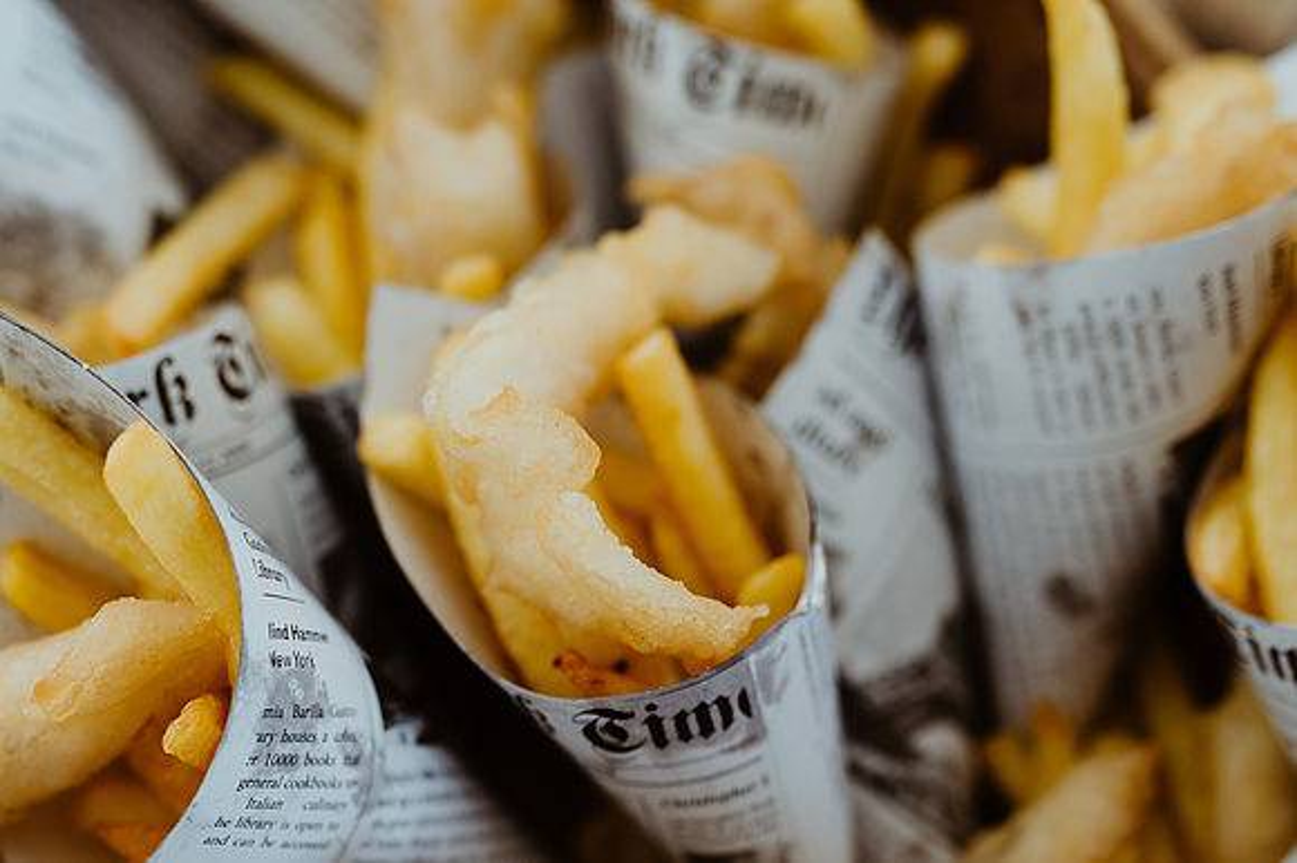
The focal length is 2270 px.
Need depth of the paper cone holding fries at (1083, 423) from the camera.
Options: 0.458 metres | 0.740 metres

0.458 metres

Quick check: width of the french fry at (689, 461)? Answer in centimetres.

1.1 centimetres

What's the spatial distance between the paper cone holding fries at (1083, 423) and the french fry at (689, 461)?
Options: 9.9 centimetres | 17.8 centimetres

9.9 centimetres

